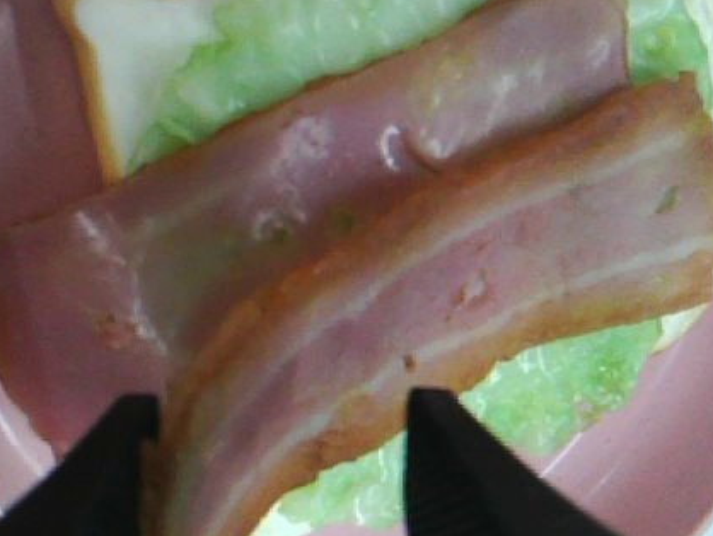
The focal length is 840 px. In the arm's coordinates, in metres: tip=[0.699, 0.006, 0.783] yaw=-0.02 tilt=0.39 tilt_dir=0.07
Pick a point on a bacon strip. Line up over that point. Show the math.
Bacon strip: pixel (599, 221)
Spot straight below the gripper: (279, 452)
Gap right in the image ~ 0.069 m
Gap up in the image ~ 0.022 m
Image right, in the arm's axes = (cos(yaw), sin(yaw)) = (cos(-0.02), sin(-0.02)) = (1.000, -0.020)
Image up, in the arm's axes = (-sin(yaw), cos(yaw)) = (0.020, 1.000)
Move = gap right * image right + gap up * image up = 0.069 * (1.000, -0.020) + 0.022 * (0.020, 1.000) = (0.069, 0.021) m
Target = tip + move = (0.699, 0.006) + (0.069, 0.021) = (0.768, 0.027) m
Length of the move = sqrt(0.069**2 + 0.021**2) = 0.072 m
Already lined up (within 0.02 m)? 0.072 >= 0.02, so no
